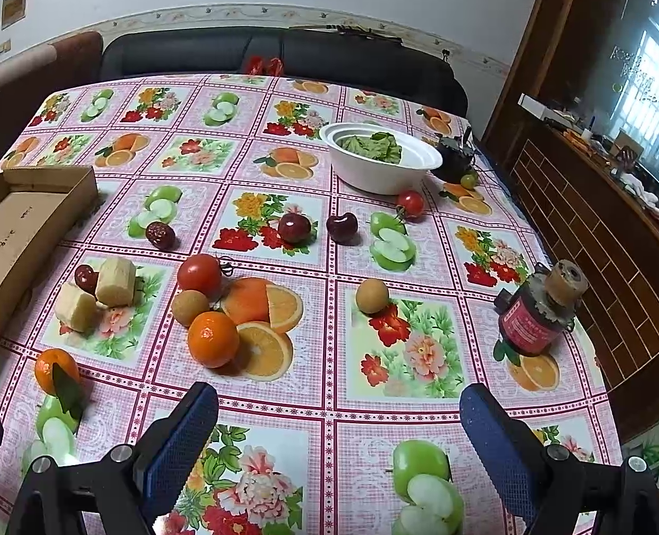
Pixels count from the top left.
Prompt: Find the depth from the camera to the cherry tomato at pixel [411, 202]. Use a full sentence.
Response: The picture puts the cherry tomato at pixel [411, 202] at a depth of 34.1 cm.

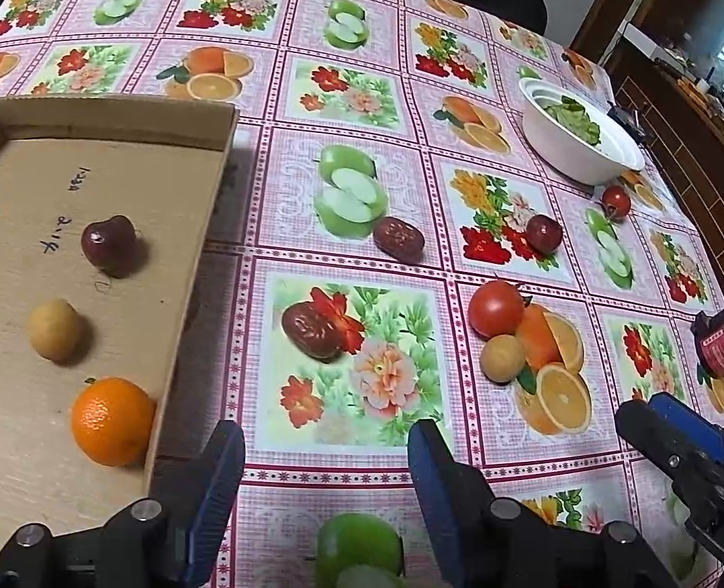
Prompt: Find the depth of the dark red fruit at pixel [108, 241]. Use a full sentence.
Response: The picture puts the dark red fruit at pixel [108, 241] at a depth of 17.6 cm.

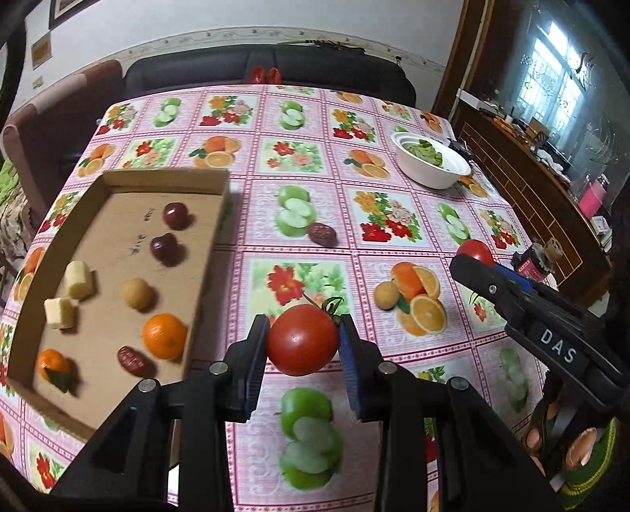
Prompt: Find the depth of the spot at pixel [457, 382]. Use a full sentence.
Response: The picture puts the spot at pixel [457, 382] at a depth of 6.5 cm.

